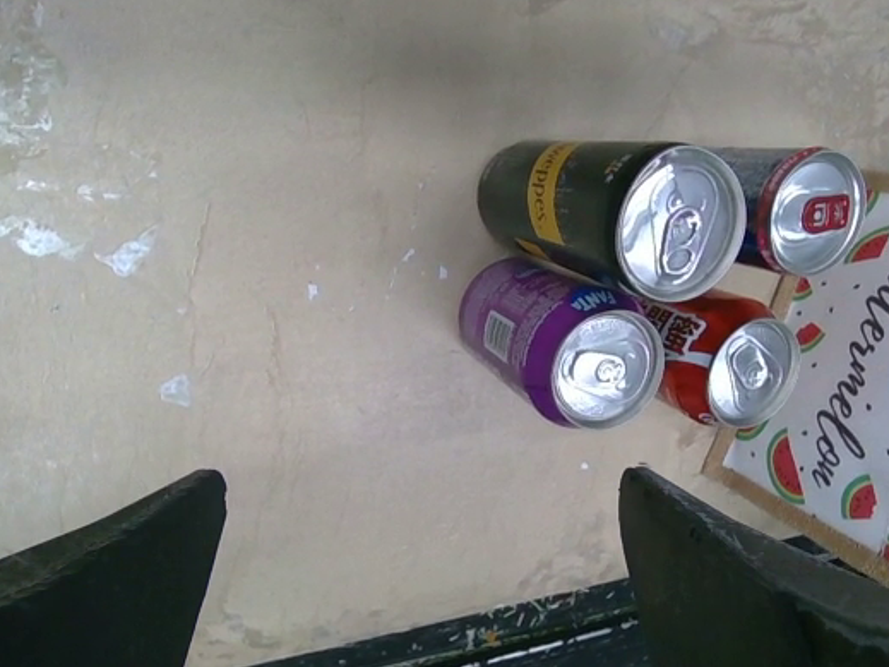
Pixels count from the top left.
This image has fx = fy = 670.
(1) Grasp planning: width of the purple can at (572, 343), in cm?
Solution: 6.0
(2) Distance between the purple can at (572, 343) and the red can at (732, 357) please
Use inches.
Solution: 3.2
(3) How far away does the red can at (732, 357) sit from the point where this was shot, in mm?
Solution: 304
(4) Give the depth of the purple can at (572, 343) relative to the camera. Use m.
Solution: 0.277
